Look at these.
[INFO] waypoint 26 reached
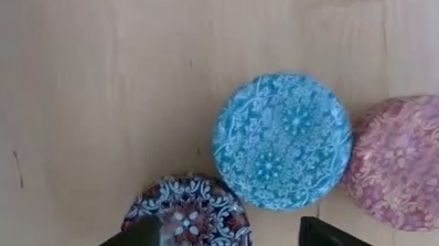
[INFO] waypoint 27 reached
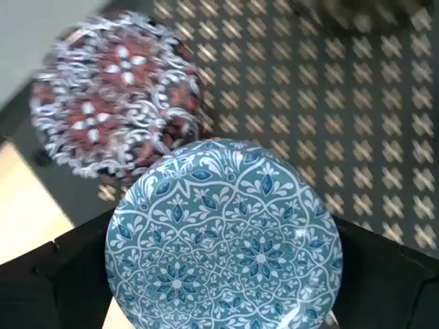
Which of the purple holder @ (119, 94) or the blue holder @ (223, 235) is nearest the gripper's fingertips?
The blue holder is the closer one.
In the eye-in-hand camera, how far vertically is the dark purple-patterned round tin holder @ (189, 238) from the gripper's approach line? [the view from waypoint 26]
I'd say 2.7 cm down.
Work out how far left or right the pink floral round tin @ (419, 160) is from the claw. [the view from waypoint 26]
Probably 8.8 cm right.
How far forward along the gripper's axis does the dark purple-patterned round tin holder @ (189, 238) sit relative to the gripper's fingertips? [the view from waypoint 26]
About 4.1 cm along the axis.
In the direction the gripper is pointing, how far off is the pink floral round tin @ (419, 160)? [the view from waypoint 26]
Around 5.2 cm to go.
